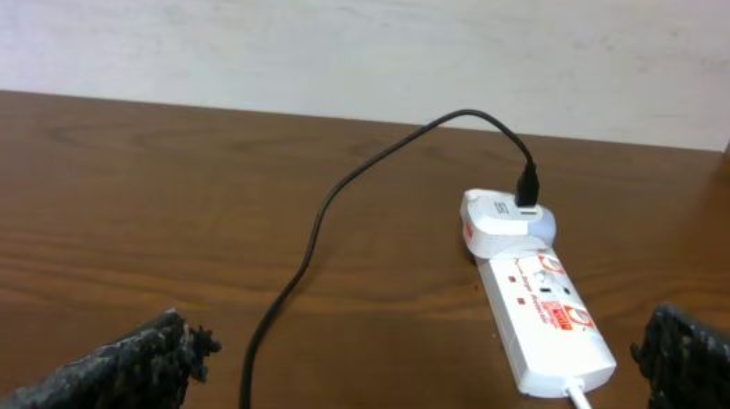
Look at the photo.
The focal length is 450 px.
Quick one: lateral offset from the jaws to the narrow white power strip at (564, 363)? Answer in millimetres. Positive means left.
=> -96
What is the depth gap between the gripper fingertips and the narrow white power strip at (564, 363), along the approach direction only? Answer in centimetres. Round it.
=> 14
